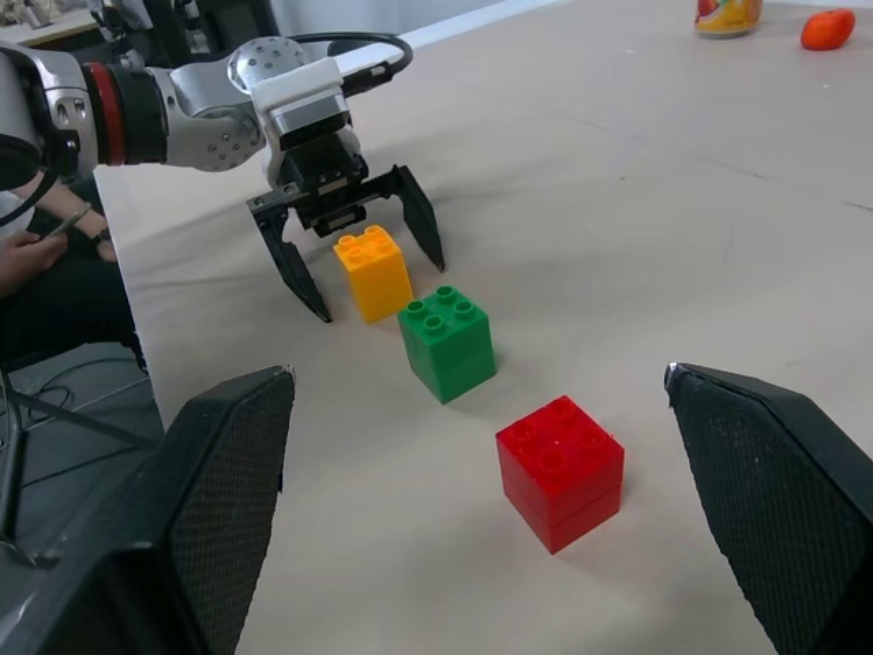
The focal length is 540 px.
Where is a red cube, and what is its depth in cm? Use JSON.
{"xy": [561, 471], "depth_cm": 16.3}
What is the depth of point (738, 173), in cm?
34.1
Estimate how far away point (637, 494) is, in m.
0.191
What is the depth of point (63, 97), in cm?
28.4
